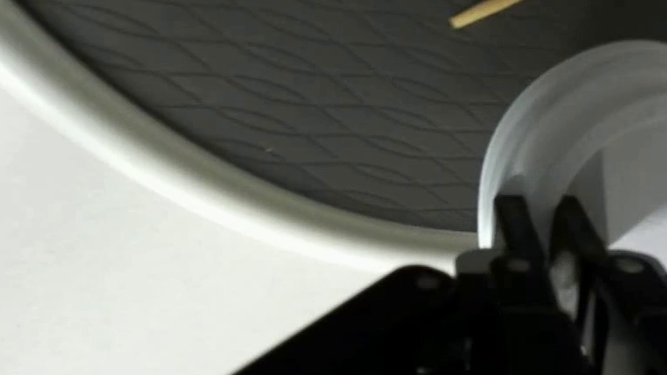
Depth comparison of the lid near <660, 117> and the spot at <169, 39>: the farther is the spot at <169, 39>.
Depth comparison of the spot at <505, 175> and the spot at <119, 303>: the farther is the spot at <119, 303>.
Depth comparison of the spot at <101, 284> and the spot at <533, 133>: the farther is the spot at <101, 284>.
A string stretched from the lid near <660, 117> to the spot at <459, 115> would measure 7.3cm.
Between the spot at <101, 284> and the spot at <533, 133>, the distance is 15.9cm.
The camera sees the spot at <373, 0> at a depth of 19.3cm.
